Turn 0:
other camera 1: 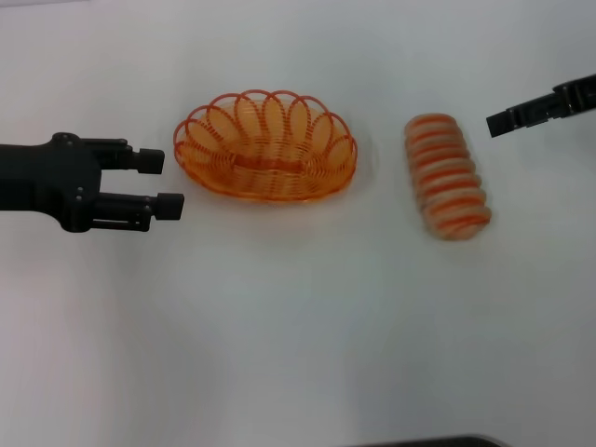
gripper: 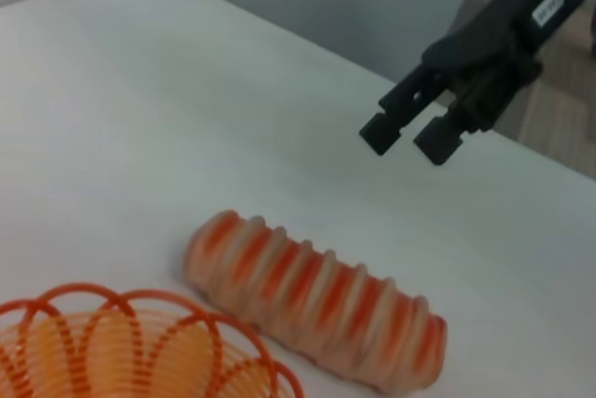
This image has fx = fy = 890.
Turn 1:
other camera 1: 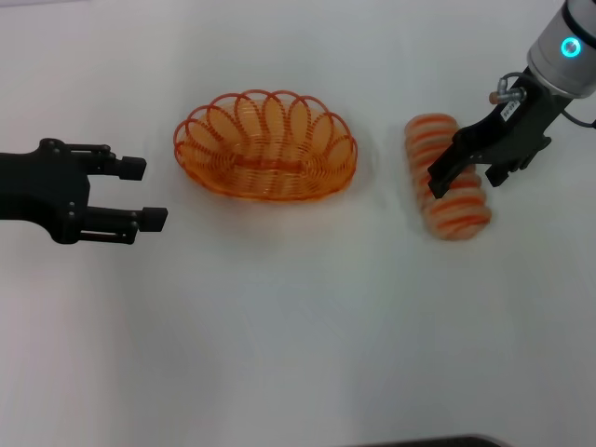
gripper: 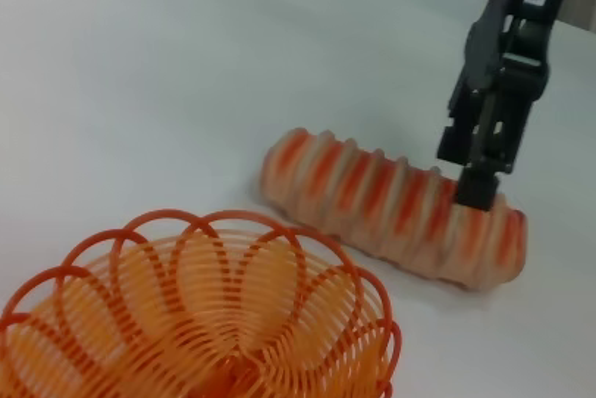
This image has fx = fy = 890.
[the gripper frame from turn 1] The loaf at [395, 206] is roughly 5.3 centimetres across.
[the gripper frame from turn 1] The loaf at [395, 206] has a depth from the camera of 44.7 centimetres.
